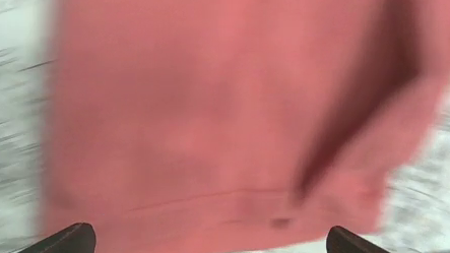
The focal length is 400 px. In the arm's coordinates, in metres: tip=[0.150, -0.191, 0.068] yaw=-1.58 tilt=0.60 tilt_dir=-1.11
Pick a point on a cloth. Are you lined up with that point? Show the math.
Cloth: at (244, 85)
Going straight down, the gripper lands at: (143, 162)
Offset right in the picture ≈ 0.056 m
Offset up in the picture ≈ 0.028 m
Picture right, in the arm's axes = (cos(yaw), sin(yaw)) = (cos(-1.58), sin(-1.58)) = (-0.009, -1.000)
Picture up, in the arm's axes = (-sin(yaw), cos(yaw)) = (1.000, -0.009)
Move = offset right × picture right + offset up × picture up = 0.056 × (-0.009, -1.000) + 0.028 × (1.000, -0.009) = (0.027, -0.056) m
Goal = tip + move = (0.150, -0.191) + (0.027, -0.056) = (0.177, -0.247) m
Distance to move = √(0.027² + (-0.056)²) = 0.062 m
Lined up (within 0.02 m)? 0.062 ≥ 0.02, so no
